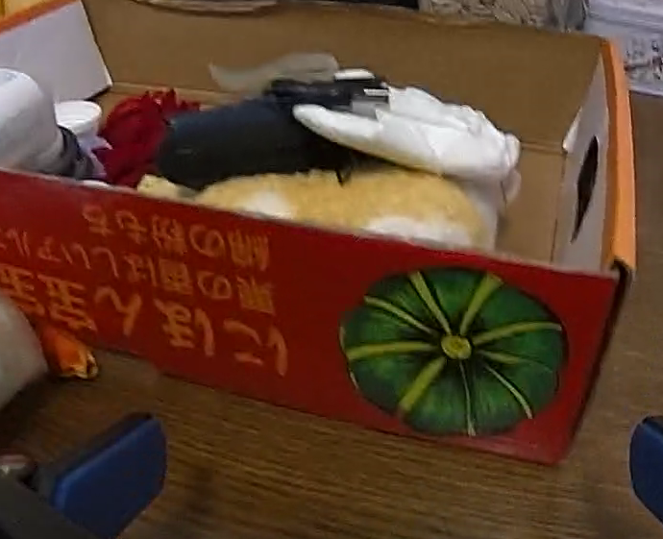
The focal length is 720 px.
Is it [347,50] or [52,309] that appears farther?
[347,50]

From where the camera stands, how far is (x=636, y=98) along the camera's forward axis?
0.466 meters

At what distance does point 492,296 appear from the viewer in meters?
0.166

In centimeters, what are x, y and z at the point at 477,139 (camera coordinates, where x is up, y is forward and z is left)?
(4.2, 22.7, -4.7)

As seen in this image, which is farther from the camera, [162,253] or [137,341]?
[137,341]

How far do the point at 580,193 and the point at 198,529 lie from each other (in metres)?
0.188

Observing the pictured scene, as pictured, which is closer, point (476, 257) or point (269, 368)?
point (476, 257)

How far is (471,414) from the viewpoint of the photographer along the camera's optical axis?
19.1 cm

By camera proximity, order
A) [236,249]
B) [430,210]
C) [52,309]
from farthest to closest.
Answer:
[52,309] > [430,210] > [236,249]

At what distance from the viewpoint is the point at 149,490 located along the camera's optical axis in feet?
0.416

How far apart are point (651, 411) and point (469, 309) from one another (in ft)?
0.295

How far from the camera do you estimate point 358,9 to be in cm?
36.7

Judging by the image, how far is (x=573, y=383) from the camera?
0.174 meters

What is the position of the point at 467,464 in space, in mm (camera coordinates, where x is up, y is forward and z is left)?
(-57, 199, -39)

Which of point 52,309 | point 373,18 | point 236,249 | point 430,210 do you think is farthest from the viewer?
point 373,18

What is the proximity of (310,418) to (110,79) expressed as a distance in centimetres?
31.6

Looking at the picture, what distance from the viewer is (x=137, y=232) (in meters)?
0.192

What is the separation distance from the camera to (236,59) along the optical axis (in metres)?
0.407

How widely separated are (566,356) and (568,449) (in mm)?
37

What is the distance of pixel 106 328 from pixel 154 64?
0.254 meters

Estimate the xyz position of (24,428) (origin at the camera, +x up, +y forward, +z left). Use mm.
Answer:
(-50, 208, 98)

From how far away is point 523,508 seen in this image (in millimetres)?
185

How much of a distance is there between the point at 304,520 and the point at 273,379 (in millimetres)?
44
